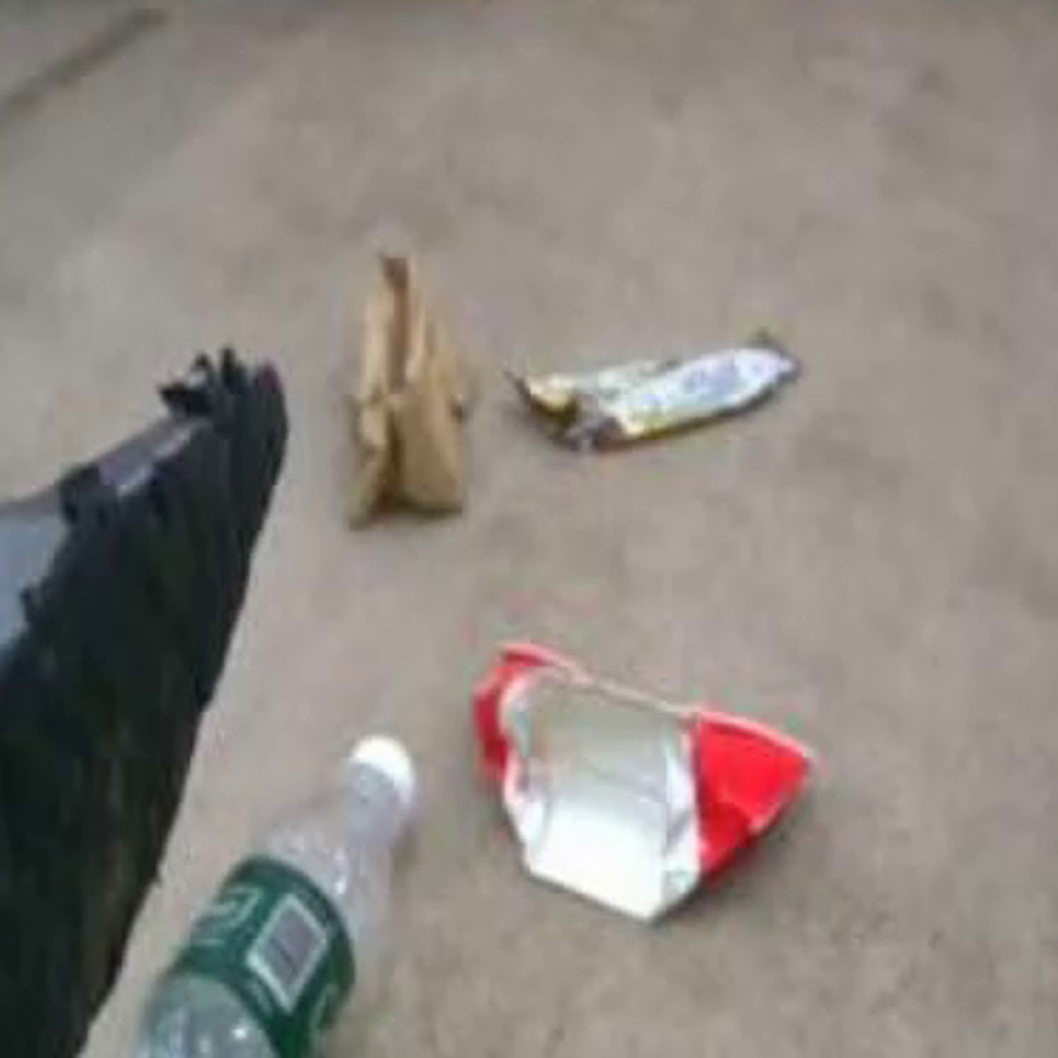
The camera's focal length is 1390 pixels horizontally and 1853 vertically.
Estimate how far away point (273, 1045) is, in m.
0.49
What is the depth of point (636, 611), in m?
0.77
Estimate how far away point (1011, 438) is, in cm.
94.3
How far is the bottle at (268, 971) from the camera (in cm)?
48.8
